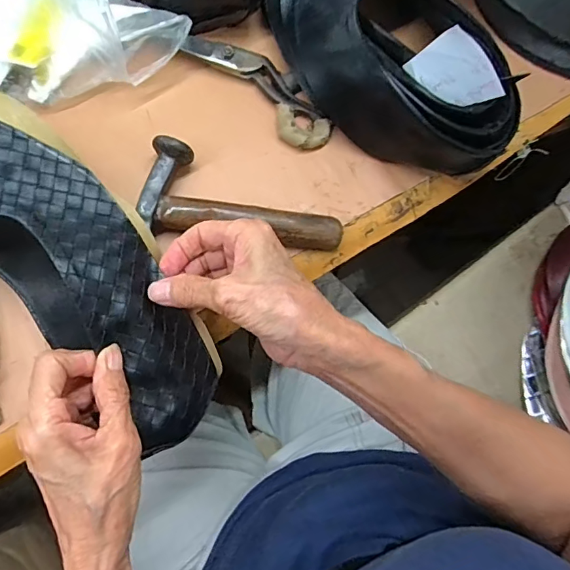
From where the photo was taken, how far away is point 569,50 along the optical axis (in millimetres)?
412

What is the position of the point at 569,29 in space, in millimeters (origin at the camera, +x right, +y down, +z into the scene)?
(235, -216, 395)

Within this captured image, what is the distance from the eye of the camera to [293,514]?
0.334 metres

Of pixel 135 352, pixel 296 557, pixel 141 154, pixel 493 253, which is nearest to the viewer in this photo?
pixel 135 352

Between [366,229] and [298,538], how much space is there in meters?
0.226

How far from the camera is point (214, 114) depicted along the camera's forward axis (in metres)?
0.364

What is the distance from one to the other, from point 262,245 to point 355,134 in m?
0.152

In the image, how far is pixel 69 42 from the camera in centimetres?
33.7

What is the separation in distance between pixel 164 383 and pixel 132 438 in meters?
0.046

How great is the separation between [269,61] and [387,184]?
0.472 feet

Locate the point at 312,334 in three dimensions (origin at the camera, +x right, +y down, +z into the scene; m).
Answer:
(0.013, 0.025, 0.249)

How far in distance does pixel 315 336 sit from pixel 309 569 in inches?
6.59

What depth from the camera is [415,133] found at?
1.088 feet

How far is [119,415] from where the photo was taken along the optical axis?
0.247 m

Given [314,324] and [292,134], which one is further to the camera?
[292,134]

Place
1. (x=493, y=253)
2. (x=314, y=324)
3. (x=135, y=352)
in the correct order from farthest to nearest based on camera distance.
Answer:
(x=493, y=253) → (x=135, y=352) → (x=314, y=324)

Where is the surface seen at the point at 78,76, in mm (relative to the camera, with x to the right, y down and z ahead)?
(-167, -168, 338)

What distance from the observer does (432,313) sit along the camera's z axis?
2.044 ft

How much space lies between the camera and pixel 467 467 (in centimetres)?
28.7

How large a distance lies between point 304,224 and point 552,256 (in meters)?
0.415

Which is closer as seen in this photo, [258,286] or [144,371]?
[258,286]

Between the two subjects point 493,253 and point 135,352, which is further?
point 493,253

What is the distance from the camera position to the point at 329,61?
34.2 cm
